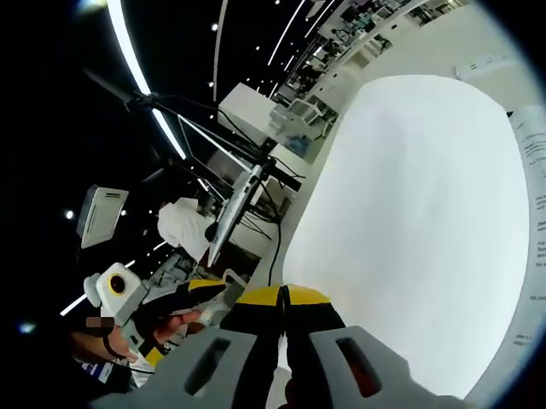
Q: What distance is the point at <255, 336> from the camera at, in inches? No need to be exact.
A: 2 in
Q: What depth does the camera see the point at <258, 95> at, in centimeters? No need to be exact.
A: 402 cm
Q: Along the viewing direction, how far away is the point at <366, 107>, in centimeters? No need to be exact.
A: 39 cm
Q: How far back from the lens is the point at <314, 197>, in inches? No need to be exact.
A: 15 in
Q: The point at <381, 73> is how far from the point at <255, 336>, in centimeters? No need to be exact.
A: 69 cm
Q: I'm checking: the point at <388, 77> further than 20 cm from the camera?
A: Yes
